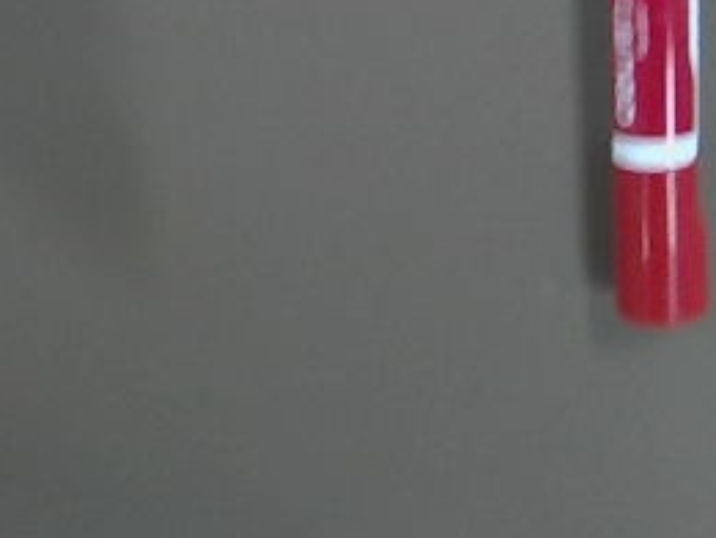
* **depth of the point at x=393, y=448:** 27.3 centimetres
* **depth of the point at x=56, y=347:** 26.3 centimetres
* **depth of the point at x=577, y=122:** 24.8 centimetres
